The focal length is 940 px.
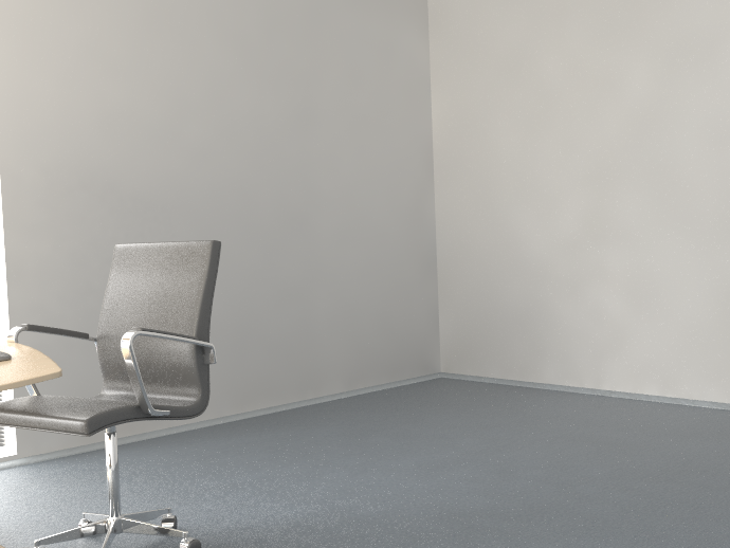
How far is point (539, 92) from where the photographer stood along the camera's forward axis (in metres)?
5.91

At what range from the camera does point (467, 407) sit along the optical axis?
5.46 meters

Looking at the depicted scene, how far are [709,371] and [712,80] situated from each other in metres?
1.59

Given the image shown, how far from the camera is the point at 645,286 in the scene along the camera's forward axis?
5470 millimetres

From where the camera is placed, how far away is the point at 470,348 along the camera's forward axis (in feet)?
21.1

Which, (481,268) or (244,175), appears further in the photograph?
(481,268)

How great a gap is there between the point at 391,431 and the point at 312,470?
83cm

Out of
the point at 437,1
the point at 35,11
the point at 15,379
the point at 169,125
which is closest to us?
the point at 15,379

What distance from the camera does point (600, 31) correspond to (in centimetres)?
558

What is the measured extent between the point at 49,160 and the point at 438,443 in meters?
2.36

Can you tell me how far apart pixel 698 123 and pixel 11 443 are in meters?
3.96

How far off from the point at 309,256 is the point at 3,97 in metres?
2.06

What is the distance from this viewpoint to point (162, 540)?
3.28 meters

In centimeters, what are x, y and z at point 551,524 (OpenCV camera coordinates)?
(66, 88, 331)

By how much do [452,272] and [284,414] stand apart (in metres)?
1.70

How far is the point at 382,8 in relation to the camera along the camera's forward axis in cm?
619

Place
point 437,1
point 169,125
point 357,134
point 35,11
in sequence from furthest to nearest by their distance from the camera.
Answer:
point 437,1, point 357,134, point 169,125, point 35,11

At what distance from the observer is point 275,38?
5.56 meters

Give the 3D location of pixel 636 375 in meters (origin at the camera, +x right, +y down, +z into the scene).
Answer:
(1.60, 0.59, 5.55)

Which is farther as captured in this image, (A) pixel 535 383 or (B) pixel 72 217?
(A) pixel 535 383

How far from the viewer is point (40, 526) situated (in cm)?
349

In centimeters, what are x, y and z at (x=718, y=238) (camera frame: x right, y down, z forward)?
(192, -19, 515)

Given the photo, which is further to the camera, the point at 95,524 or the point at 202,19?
the point at 202,19
